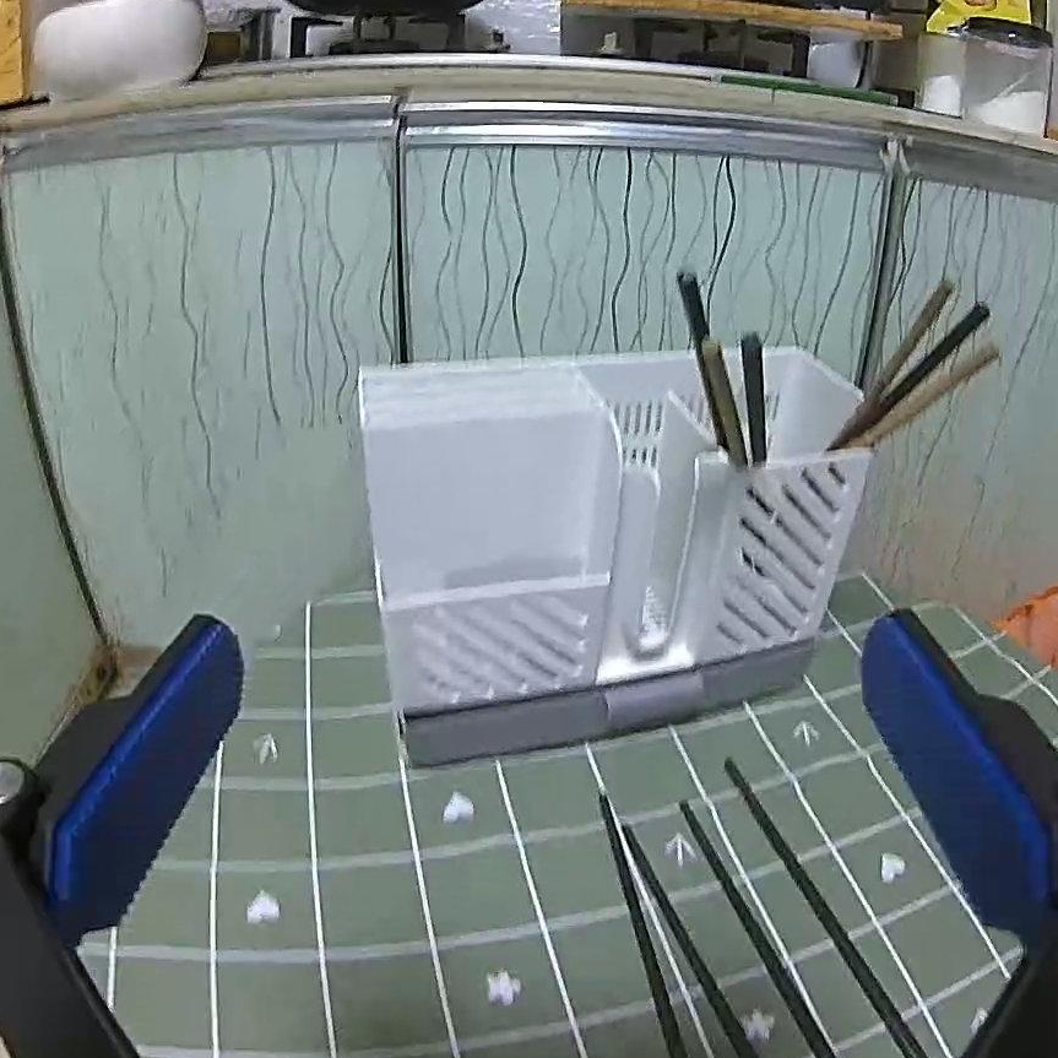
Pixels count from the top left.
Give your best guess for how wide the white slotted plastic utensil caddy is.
16.6 cm
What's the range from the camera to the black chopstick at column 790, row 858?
30.2 cm
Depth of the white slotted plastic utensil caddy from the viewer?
33.4 cm
